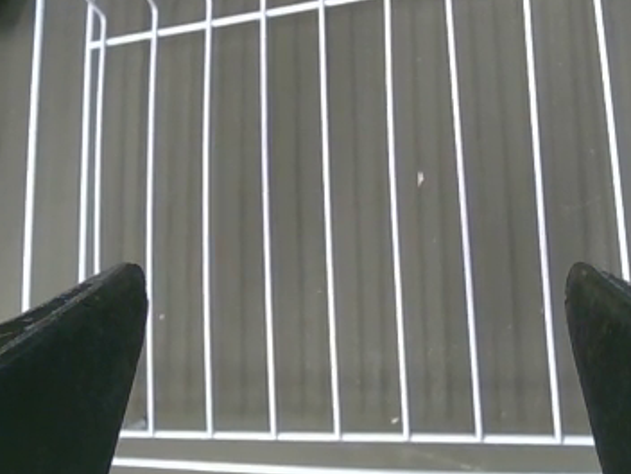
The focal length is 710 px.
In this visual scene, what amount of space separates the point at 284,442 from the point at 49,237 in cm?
17.4

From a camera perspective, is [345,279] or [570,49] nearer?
[570,49]

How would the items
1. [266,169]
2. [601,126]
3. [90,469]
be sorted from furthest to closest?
[266,169] > [601,126] > [90,469]

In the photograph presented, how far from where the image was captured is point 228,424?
1.122ft

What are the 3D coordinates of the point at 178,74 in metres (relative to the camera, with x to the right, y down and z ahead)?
(-0.071, -0.085, 0.370)

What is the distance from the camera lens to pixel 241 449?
0.340 m

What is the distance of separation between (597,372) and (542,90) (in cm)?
19.3

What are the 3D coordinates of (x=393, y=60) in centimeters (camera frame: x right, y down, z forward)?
(3.7, -8.2, 32.2)

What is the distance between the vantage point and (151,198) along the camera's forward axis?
1.206 ft

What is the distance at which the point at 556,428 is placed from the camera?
27.7cm

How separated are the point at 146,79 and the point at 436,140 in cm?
16.7

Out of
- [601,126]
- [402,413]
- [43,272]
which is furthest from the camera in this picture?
[43,272]

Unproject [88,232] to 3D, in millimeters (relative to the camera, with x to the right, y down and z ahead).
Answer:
(-120, -3, 387)

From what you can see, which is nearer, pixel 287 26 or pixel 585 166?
pixel 585 166

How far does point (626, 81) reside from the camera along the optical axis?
281 millimetres

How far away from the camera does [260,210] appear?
13.50 inches

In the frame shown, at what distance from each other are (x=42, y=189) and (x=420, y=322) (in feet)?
0.751

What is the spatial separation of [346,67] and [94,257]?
0.168 metres

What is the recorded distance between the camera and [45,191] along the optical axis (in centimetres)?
40.2

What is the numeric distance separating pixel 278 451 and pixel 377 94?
0.171 metres

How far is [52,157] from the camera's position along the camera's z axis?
40.2 centimetres

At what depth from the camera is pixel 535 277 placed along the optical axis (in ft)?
0.948

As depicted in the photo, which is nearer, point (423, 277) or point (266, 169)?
point (423, 277)
